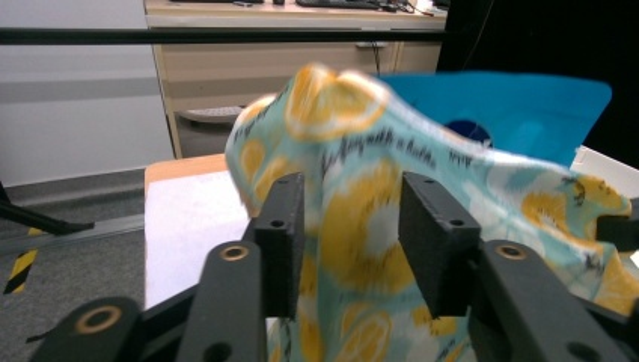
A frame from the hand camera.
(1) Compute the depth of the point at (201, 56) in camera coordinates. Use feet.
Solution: 5 feet
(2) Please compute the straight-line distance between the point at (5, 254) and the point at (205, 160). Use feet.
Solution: 4 feet
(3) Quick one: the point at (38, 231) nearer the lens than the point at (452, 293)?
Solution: no
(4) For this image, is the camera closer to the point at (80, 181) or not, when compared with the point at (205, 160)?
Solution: no
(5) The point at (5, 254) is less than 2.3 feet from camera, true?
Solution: no
